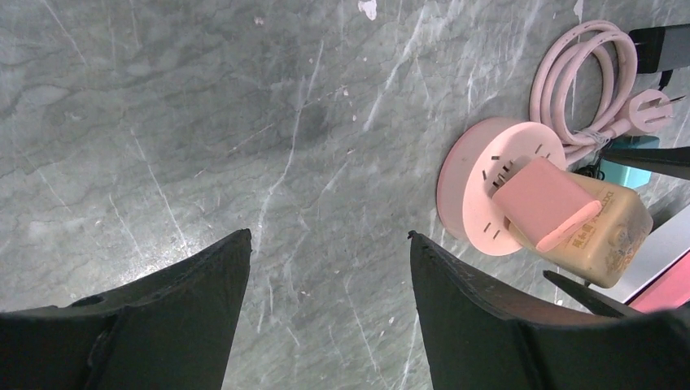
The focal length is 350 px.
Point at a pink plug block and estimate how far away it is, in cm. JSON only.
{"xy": [547, 205], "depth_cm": 20.4}
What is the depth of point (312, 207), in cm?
22.3
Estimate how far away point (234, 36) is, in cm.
17.7
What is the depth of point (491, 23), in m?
0.24
